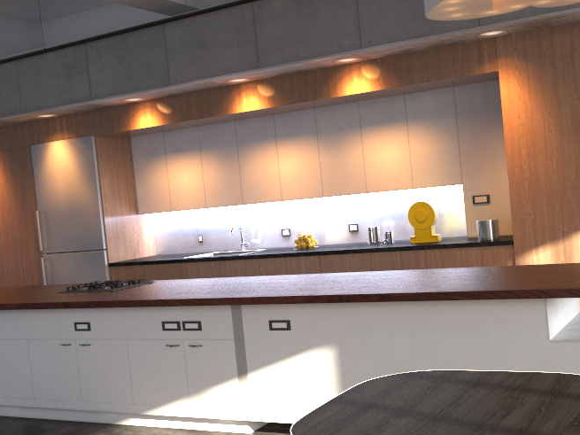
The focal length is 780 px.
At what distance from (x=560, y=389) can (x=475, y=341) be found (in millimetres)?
2214

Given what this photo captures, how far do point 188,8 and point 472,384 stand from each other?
597 cm

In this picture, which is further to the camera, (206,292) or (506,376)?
(206,292)

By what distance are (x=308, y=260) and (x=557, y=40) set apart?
294cm

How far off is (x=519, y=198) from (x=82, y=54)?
14.9ft

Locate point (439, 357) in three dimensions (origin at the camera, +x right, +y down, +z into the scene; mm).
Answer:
(876, 818, 4544)

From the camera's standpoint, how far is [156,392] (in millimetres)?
5665

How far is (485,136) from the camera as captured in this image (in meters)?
6.99

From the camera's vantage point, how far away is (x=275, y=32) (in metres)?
6.82

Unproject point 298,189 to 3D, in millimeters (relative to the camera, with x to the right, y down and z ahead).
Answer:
(92, -289, 8017)

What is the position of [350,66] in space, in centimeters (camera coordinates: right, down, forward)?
(54, -136, 703)

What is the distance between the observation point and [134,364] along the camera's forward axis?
5.76 meters

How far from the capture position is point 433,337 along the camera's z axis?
4554mm

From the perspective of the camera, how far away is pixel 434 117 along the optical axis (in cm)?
722

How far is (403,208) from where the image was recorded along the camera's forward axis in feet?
25.2

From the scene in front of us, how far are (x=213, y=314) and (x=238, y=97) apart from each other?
294cm

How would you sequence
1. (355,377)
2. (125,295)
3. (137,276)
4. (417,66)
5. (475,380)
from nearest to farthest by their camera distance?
(475,380) < (355,377) < (125,295) < (417,66) < (137,276)

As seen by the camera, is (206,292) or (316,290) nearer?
(316,290)

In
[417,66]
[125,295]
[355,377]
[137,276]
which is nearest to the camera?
[355,377]

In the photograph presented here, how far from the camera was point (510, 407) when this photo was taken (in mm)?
2111

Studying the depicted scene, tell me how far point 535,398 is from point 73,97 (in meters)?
6.79

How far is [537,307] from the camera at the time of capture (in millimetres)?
4234

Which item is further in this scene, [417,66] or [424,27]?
[417,66]
